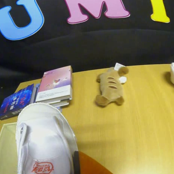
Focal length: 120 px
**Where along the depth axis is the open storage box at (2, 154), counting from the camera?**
It's 9.8 in away.

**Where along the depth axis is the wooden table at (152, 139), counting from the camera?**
It's 13.3 in away.

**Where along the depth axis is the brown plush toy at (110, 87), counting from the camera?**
It's 19.6 in away.

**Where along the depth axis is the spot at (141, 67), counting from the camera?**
It's 26.4 in away.

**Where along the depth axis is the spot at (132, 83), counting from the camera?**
It's 22.7 in away.

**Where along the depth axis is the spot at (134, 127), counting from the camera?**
It's 15.4 in away.

